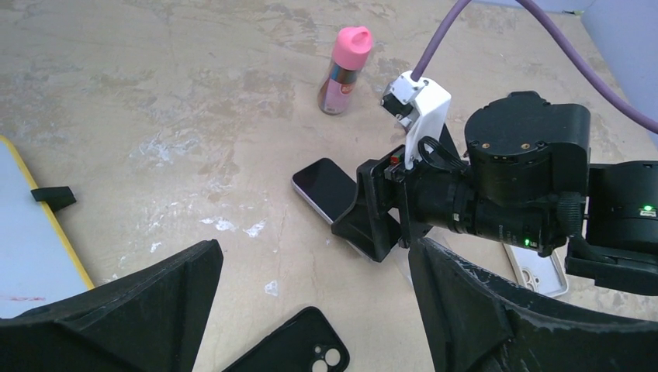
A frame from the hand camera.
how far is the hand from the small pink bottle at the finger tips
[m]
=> about 0.295 m
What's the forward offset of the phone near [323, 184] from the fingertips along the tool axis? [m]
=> about 0.207 m
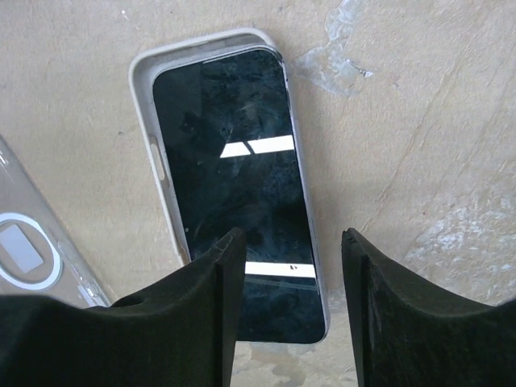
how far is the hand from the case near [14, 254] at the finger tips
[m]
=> about 0.201 m
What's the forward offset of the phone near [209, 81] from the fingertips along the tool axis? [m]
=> about 0.059 m
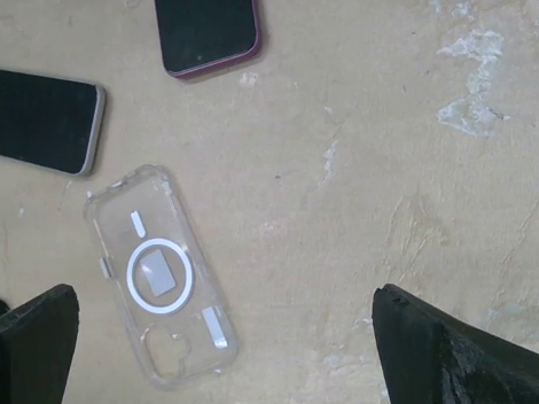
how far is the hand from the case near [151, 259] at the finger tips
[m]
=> about 0.221 m
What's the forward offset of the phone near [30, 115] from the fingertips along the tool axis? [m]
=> about 0.246 m
